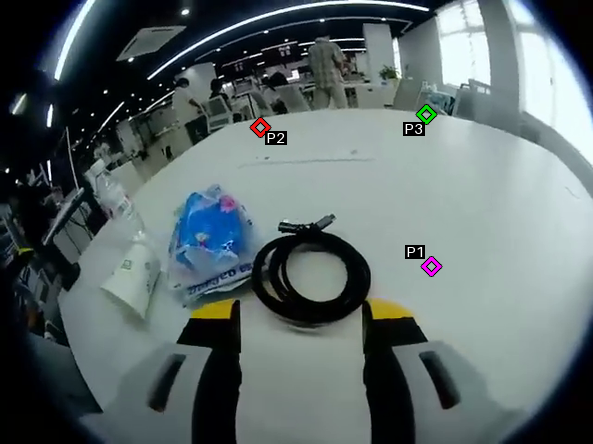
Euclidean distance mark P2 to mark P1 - 0.79 m
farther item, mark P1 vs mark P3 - Mark P3
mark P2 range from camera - 0.75 m
